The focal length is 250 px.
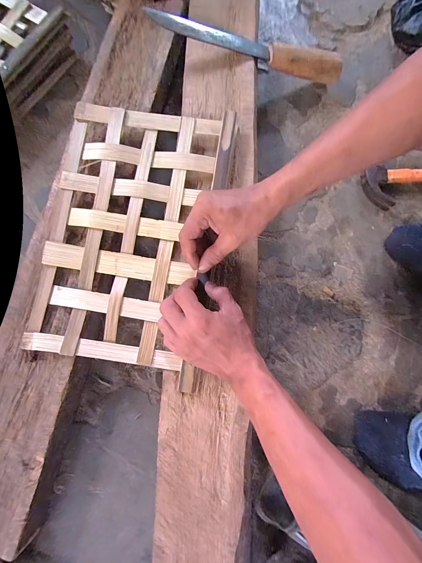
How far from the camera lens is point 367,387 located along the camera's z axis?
380 millimetres

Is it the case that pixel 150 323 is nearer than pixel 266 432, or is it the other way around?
pixel 266 432

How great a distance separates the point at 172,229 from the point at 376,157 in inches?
9.73

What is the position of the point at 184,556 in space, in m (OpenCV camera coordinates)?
(-0.030, 0.309, 0.285)

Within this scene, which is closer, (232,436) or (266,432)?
(266,432)

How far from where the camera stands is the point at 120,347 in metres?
0.325

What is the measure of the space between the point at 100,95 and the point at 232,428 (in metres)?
0.520

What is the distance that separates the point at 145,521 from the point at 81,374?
0.213 metres

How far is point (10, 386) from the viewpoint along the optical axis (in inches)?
12.61

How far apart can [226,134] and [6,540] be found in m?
0.576

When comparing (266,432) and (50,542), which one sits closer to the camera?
(266,432)

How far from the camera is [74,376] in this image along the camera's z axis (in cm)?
35.9

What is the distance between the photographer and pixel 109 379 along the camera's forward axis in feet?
1.211

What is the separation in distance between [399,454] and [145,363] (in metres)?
0.364

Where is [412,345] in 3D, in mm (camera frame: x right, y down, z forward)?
(313, 99, 394)

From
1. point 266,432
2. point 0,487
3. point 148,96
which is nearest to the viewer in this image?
point 266,432

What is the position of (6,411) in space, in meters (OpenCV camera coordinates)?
(-0.255, 0.162, 0.316)

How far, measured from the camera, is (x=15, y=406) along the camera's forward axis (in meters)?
0.317

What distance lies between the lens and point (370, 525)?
0.574ft

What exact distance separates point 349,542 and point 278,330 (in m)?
0.240

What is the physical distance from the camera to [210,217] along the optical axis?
0.898 ft

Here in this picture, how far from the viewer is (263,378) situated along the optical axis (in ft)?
0.850

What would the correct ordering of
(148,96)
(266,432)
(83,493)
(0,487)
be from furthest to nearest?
(148,96) > (83,493) > (0,487) > (266,432)
